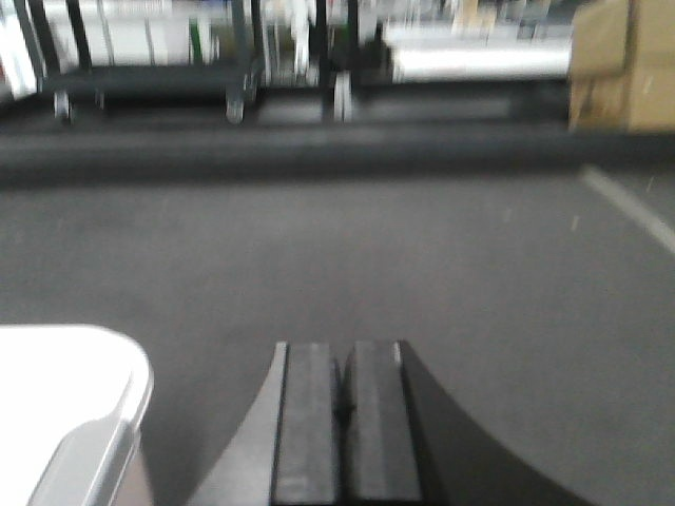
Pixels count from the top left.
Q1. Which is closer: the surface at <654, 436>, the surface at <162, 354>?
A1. surface at <654, 436>

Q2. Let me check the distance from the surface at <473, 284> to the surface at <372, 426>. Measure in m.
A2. 0.593

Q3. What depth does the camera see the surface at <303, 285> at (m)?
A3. 0.666

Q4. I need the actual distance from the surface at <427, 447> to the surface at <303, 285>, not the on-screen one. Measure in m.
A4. 0.591

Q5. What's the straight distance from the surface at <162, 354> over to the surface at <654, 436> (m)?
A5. 0.472

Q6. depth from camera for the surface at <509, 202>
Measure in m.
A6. 0.858

